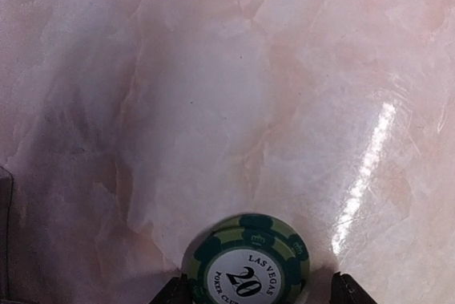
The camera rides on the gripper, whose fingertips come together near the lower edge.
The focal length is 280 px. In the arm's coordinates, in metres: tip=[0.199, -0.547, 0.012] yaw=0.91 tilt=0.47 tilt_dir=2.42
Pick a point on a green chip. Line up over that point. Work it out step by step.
Green chip: at (246, 270)
Spot straight below the gripper: (260, 289)
Gap right in the picture ≈ -0.005 m
Gap up in the picture ≈ 0.010 m
Picture right, in the arm's axes = (cos(yaw), sin(yaw)) = (cos(0.91), sin(0.91)) = (0.614, 0.790)
Picture up, in the arm's axes = (-sin(yaw), cos(yaw)) = (-0.790, 0.614)
Move = gap right × picture right + gap up × picture up = -0.005 × (0.614, 0.790) + 0.010 × (-0.790, 0.614) = (-0.011, 0.002) m
New position = tip + move = (0.199, -0.547) + (-0.011, 0.002) = (0.188, -0.545) m
Distance to move = √((-0.011)² + 0.002²) = 0.011 m
Lined up to begin with (within 0.02 m)? 0.011 < 0.02, so yes
